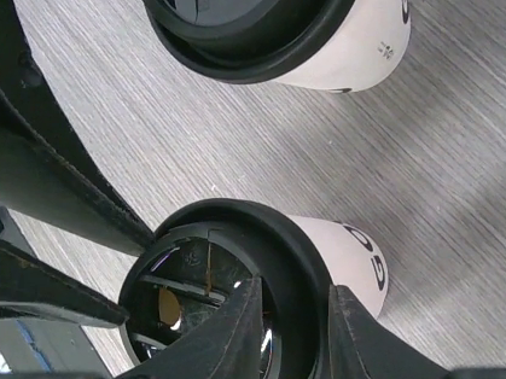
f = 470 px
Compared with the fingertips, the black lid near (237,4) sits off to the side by 0.02 meters left.
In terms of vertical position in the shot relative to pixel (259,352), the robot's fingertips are further up.
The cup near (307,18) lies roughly 0.09 meters from the fingertips.
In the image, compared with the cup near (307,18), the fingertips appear lower.
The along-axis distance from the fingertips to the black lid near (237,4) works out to 0.07 meters.
